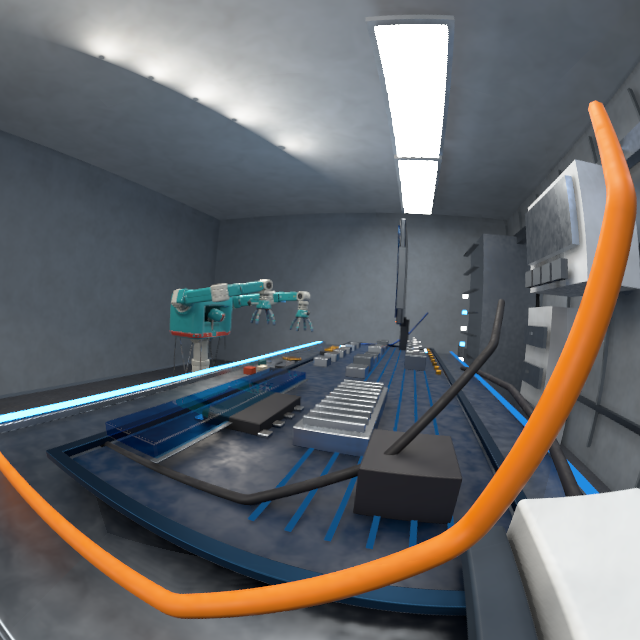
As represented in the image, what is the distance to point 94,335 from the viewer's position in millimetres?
3973

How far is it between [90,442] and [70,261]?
14.347ft

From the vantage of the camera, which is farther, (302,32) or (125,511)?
(302,32)

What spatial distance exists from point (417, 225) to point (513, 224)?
1860 millimetres

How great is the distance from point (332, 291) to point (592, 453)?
5125 mm

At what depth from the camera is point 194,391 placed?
122.4cm

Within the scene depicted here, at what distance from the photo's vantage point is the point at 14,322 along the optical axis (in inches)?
103.70

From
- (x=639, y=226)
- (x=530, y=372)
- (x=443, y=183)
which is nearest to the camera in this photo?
(x=639, y=226)

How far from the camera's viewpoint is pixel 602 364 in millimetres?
1922

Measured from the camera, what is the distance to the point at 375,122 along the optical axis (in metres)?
2.80

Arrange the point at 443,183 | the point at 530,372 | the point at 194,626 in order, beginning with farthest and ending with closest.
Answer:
the point at 443,183
the point at 530,372
the point at 194,626

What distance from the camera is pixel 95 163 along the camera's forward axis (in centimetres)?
341.4

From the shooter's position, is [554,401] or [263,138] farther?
[263,138]

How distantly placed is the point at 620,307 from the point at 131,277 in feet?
21.02

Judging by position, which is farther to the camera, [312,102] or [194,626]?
[312,102]

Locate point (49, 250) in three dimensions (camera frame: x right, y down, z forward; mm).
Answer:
(-3648, -937, 3070)

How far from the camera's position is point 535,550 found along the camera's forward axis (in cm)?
21.6

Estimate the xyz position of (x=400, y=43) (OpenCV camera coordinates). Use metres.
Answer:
(0.512, -1.758, 1.410)

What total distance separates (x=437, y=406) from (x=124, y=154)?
4.70 metres

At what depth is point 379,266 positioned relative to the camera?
5.90 m

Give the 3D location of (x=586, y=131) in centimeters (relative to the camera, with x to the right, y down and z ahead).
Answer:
(266.7, -188.7, 193.3)

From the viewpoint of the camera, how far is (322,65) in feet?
6.47

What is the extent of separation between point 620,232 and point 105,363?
5.50 metres
